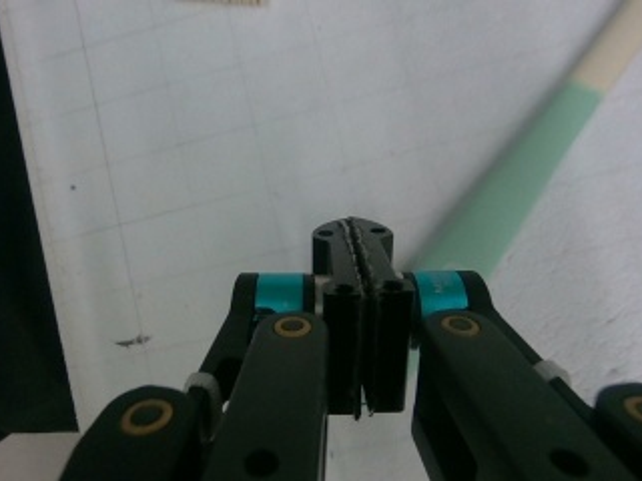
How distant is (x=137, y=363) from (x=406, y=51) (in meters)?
0.123

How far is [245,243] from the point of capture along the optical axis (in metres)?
0.129

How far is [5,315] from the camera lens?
0.233 meters

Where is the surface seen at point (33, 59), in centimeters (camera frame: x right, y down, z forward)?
(-9.3, -5.9, 13.6)

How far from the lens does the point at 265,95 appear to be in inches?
5.16

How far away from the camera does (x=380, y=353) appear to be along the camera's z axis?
0.248 ft

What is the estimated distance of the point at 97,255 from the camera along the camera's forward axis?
5.18 inches

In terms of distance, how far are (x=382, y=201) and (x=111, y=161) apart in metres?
0.084

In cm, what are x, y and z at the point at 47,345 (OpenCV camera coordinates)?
(-15.4, 5.9, 23.8)

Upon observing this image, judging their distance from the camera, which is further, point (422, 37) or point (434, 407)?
point (422, 37)

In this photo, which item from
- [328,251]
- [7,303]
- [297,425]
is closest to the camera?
[297,425]

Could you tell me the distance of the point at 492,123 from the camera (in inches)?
5.01

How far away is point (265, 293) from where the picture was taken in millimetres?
75

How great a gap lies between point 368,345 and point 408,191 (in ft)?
0.206

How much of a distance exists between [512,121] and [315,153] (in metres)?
0.057

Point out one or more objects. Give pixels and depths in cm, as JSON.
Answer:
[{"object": "spatula handle", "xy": [518, 171], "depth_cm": 12.3}]

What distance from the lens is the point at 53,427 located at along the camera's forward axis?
0.915ft

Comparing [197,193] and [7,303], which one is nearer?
[197,193]
